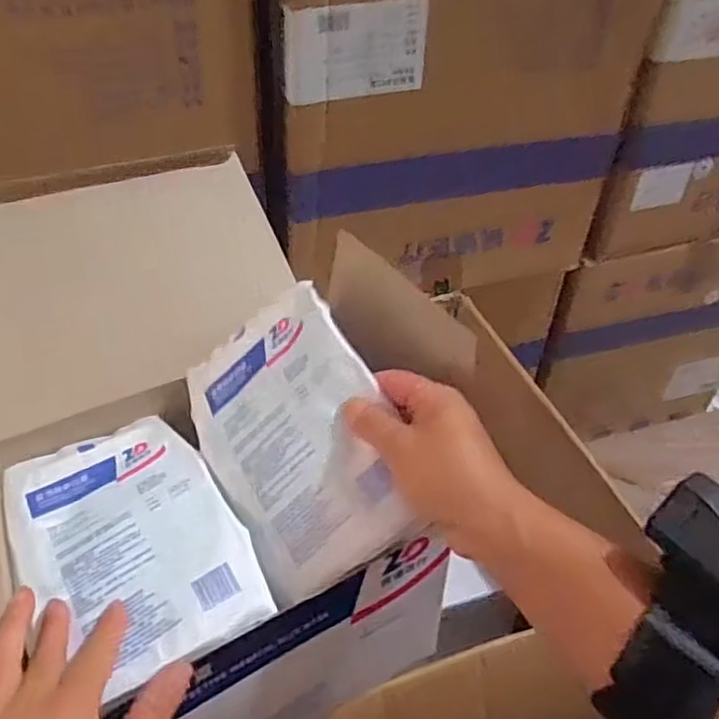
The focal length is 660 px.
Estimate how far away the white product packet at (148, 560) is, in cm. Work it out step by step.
Opposite edges: (72, 444), (189, 660)
Physical size ≈ 15.6 cm
Apparent size = √((189 − 72)² + (660 − 444)²) = 246 px
Distance from the camera = focal length × physical size / apparent size = 660 × 15.6 / 246 = 41.9 cm
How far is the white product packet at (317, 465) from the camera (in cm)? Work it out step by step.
Opposite edges: (246, 321), (366, 564)
Physical size ≈ 17.6 cm
Apparent size = √((366 − 246)² + (564 − 321)²) = 271 px
Distance from the camera = focal length × physical size / apparent size = 660 × 17.6 / 271 = 42.9 cm
